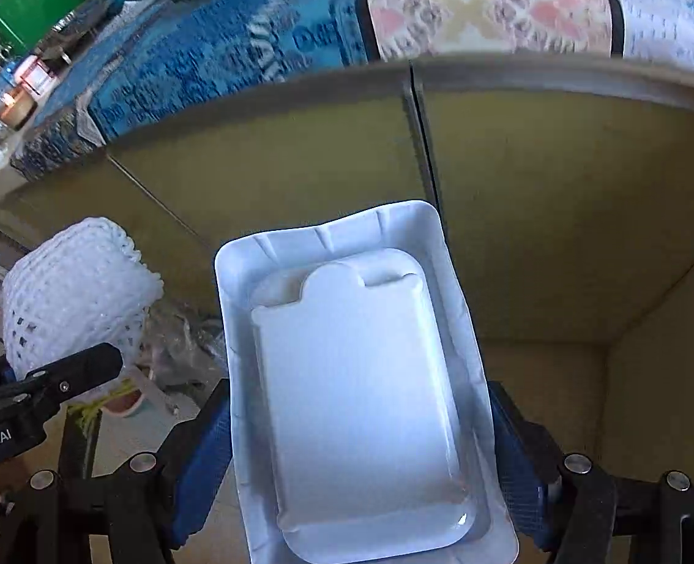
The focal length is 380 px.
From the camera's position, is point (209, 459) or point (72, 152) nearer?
point (209, 459)

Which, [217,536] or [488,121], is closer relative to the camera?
[488,121]

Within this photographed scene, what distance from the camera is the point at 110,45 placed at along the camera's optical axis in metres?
0.339

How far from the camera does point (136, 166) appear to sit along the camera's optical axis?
0.336 m

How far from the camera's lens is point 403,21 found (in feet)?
0.496

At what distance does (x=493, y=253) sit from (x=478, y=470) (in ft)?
1.078

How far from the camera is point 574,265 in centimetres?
36.6

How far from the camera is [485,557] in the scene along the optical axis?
0.083 m

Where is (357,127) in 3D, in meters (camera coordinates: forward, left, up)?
(0.258, -0.007, 0.113)

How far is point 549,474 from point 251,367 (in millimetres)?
90

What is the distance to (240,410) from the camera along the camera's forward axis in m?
0.108

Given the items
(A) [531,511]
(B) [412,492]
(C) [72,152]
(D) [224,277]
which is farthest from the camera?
(C) [72,152]

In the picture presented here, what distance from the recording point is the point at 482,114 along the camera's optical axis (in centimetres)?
21.8

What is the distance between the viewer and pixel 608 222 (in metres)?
0.282

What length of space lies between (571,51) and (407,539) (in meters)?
0.211

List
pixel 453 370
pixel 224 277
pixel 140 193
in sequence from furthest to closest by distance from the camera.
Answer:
1. pixel 140 193
2. pixel 224 277
3. pixel 453 370

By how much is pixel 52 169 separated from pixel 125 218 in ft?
0.498

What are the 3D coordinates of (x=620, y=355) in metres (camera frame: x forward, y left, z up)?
(0.573, -0.523, -0.138)

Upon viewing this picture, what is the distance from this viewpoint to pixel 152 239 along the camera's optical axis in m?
0.518

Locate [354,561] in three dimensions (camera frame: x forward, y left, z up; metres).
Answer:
(0.086, -0.001, -0.079)

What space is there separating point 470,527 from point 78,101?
422 millimetres

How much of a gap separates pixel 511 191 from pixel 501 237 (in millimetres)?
77

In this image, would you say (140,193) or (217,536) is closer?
(140,193)
